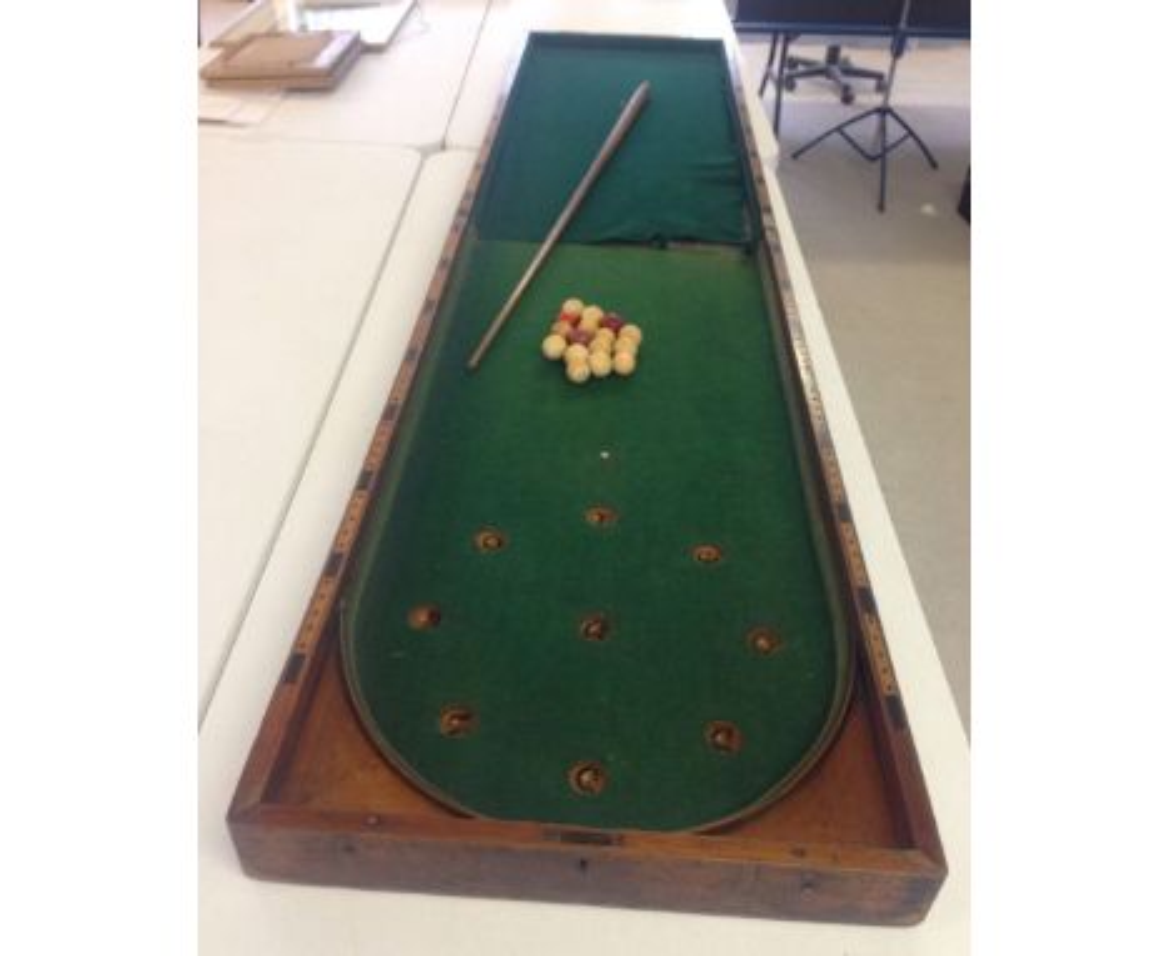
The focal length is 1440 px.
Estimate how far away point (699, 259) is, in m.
1.971
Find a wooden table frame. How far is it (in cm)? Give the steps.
Location: (574, 849)
Edges: (266, 729), (912, 744)
Size in the image = √((912 − 266)² + (744 − 729)²) = 646 px
True size ≈ 54.0 cm
Depth = focal length × true size / size in the image = 1440 × 54.0 / 646 = 120.4 cm
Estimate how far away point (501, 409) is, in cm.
166.7
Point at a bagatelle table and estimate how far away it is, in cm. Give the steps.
Location: (599, 561)
Edges: (584, 899), (629, 43)
Size in the image = √((629 − 584)² + (899 − 43)²) = 857 px
True size ≈ 84.0 cm
Depth = focal length × true size / size in the image = 1440 × 84.0 / 857 = 141.1 cm
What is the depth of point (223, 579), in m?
1.449
